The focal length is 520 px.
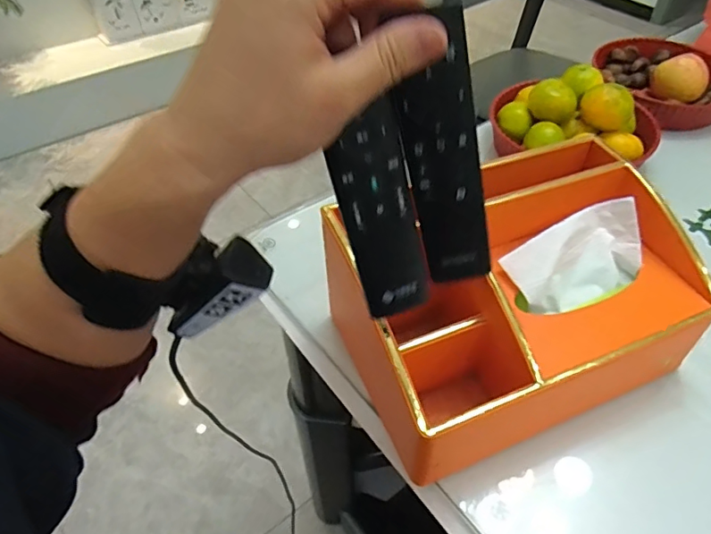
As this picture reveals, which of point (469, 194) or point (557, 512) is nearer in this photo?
point (469, 194)

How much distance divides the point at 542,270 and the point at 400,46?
24.2 centimetres

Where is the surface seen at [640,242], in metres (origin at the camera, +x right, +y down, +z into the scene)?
(0.237, -0.020, 0.420)

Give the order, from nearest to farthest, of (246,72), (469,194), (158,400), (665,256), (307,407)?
(246,72) < (469,194) < (665,256) < (307,407) < (158,400)

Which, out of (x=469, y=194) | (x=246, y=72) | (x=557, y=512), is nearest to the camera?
(x=246, y=72)

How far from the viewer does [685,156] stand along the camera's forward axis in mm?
661

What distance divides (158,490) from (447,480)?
0.87 m

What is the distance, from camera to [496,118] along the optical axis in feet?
2.14

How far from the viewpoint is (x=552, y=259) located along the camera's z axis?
1.330 feet

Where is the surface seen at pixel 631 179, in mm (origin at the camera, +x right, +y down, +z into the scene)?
(232, -74, 424)

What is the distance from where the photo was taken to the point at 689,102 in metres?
0.71

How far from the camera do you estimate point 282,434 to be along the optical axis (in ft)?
3.66

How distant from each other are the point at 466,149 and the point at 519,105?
436mm

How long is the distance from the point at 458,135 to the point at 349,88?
2.62 inches

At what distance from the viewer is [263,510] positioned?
3.401 ft

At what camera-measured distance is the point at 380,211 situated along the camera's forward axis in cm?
27.6

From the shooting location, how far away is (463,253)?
0.30 m

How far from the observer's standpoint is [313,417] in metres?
0.72

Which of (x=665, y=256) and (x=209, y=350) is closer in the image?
(x=665, y=256)

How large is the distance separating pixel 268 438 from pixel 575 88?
0.89 meters

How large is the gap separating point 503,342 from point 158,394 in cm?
101.5

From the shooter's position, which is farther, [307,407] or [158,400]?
[158,400]

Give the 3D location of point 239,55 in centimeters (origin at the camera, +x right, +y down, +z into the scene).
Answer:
(-4.6, -8.5, 21.5)
